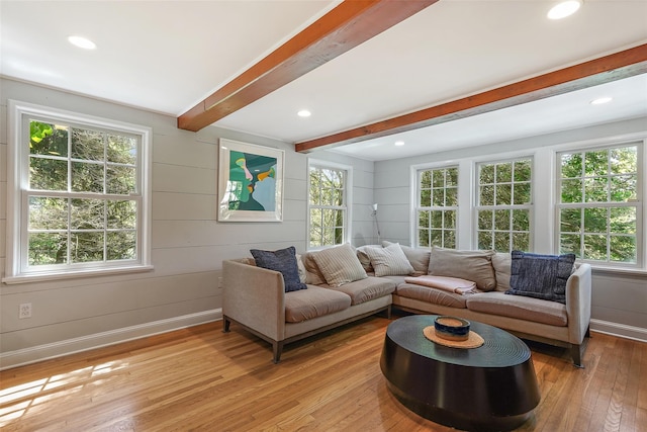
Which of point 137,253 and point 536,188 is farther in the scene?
point 536,188

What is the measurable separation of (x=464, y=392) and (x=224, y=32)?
2.54 metres

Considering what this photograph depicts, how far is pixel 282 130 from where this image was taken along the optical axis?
376 cm

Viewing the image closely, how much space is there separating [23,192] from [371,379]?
3.21 m

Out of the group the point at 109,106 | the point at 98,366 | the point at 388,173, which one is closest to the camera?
the point at 98,366

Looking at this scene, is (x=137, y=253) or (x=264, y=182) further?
(x=264, y=182)

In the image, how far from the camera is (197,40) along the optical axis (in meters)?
1.90

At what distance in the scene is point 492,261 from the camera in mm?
3605

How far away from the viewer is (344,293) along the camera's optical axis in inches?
125

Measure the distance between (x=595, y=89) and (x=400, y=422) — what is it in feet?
9.85

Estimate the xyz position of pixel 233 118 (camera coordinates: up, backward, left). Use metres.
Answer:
(1.09, -3.38, 1.01)

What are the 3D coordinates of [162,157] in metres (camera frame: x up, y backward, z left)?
(0.62, -3.18, 1.70)

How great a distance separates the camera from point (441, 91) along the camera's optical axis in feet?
8.52

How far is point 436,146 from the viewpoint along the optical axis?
4.40 metres

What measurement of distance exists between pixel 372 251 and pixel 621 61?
9.82ft

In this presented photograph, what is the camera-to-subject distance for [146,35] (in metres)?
1.86

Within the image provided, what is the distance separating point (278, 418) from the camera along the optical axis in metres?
1.84

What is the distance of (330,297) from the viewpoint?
297cm

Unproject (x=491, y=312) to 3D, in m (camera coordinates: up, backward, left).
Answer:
(-0.94, -2.96, -1.65)

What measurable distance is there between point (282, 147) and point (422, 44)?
8.58ft

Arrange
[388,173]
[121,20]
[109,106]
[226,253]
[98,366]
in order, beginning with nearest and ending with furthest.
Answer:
1. [121,20]
2. [98,366]
3. [109,106]
4. [226,253]
5. [388,173]

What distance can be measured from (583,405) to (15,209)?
4.44m

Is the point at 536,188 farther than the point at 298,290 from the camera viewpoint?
Yes
